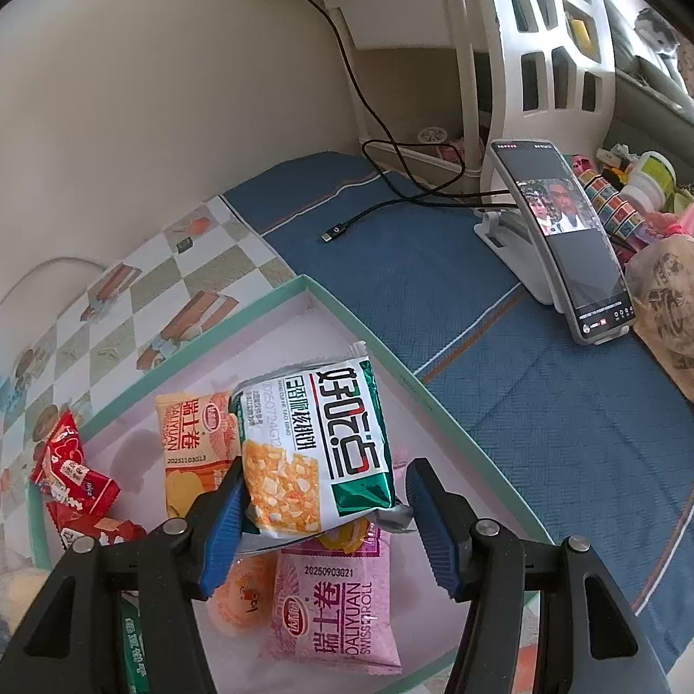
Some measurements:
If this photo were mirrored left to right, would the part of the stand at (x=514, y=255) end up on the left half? yes
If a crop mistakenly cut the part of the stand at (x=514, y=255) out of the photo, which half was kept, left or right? left
